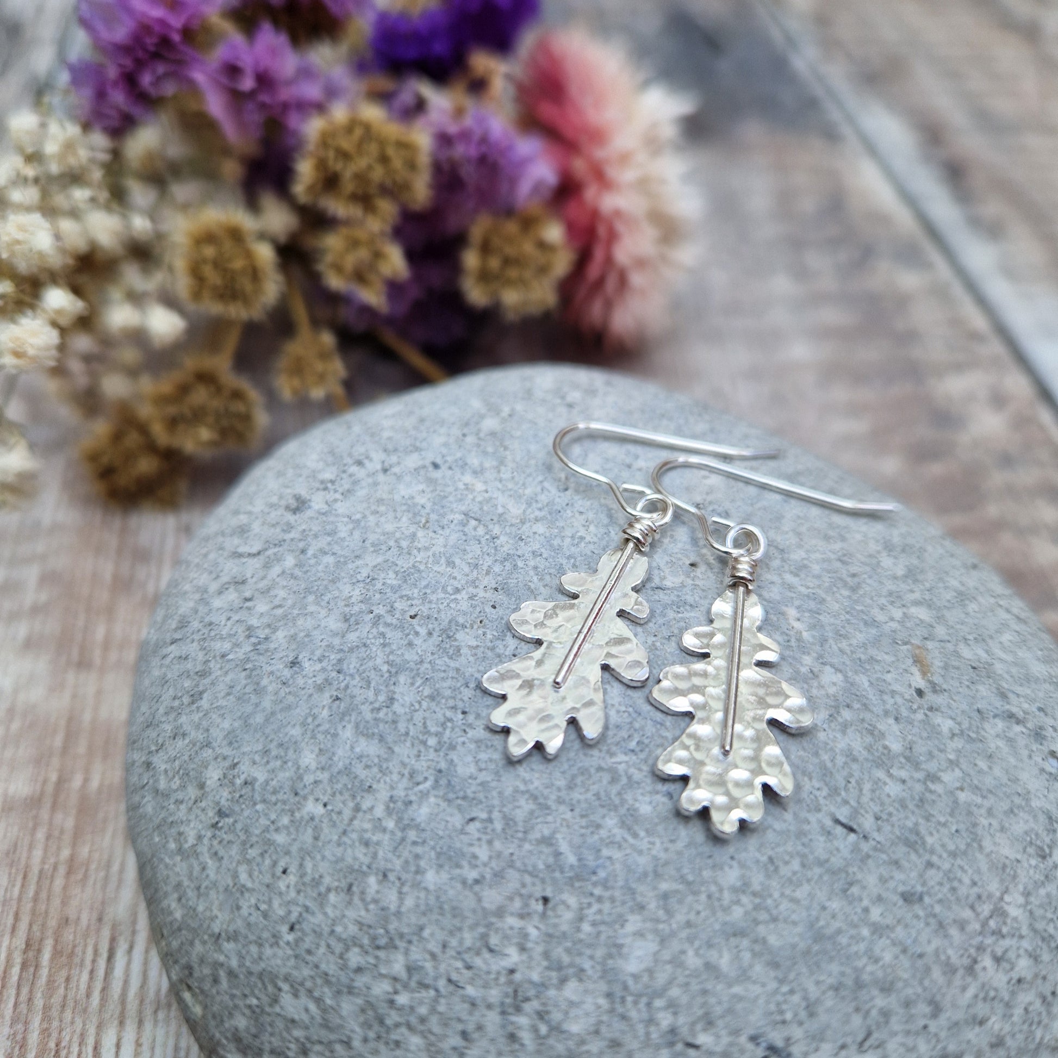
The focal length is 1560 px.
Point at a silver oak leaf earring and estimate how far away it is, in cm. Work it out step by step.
Position in the image: (733, 673)
Edge pixels: (721, 835), (752, 473)
Apparent span = √((752 − 721)² + (835 − 473)²) = 363 px
True span ≈ 2.9 cm
Depth = focal length × true span / apparent span = 1560 × 2.9 / 363 = 12.5 cm
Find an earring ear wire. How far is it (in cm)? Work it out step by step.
Position in the image: (761, 484)
Edge pixels: (651, 481), (898, 509)
Apparent span = √((898 − 651)² + (509 − 481)²) = 249 px
True span ≈ 2.2 cm
Depth = focal length × true span / apparent span = 1560 × 2.2 / 249 = 13.8 cm
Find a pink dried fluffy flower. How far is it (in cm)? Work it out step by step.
Position in the image: (611, 180)
Edge pixels: (580, 32), (643, 334)
Apparent span = √((643 − 580)² + (334 − 32)²) = 309 px
True span ≈ 3.5 cm
Depth = focal length × true span / apparent span = 1560 × 3.5 / 309 = 17.7 cm
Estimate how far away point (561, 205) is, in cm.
17.6
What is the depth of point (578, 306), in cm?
18.1
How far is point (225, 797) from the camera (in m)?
0.121
